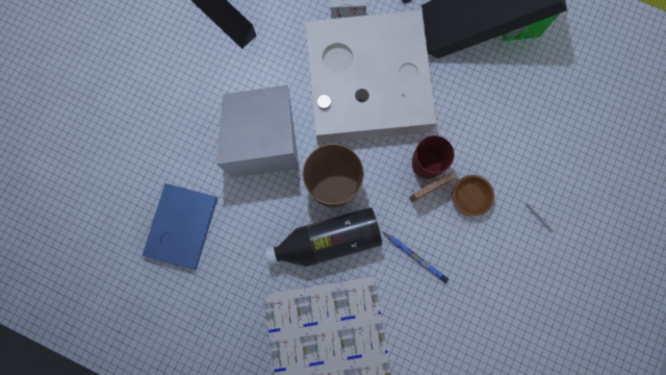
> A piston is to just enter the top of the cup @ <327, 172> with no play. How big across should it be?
3.8 in.
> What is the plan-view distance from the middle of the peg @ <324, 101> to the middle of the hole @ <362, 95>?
2.6 in.
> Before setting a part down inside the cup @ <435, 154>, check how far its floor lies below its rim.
3.1 in.
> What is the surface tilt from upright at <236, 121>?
53 degrees.
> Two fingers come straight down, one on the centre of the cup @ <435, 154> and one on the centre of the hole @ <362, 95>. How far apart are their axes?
6.4 in.
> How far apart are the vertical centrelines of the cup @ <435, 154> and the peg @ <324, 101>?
8.1 in.
